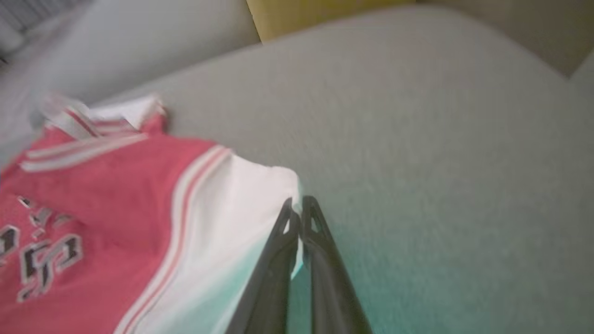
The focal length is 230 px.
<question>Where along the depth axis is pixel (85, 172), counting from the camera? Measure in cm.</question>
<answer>16.0 centimetres.</answer>
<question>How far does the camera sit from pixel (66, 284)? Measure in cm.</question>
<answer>15.1 centimetres.</answer>
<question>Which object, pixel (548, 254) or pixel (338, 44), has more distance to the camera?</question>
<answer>Pixel (338, 44).</answer>
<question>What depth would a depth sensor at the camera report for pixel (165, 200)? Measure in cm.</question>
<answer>15.5 centimetres.</answer>
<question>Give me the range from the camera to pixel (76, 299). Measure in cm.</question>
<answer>14.3 centimetres.</answer>
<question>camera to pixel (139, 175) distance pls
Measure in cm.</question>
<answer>16.1 centimetres.</answer>
